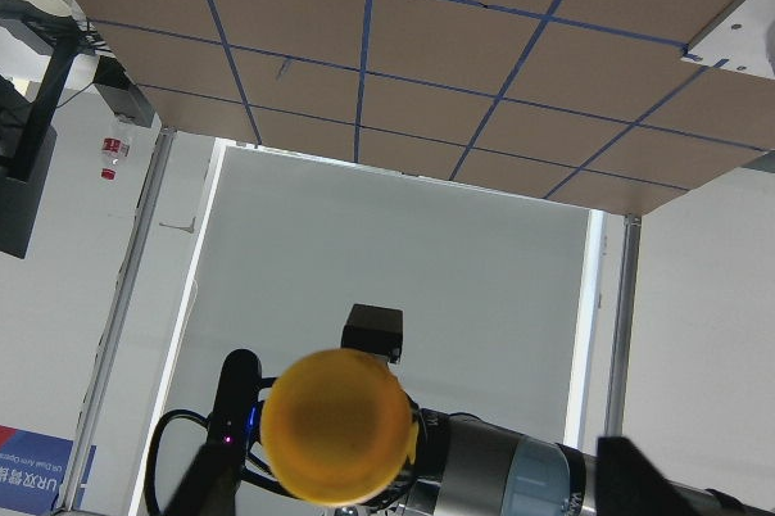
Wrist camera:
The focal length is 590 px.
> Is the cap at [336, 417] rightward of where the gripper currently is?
No.
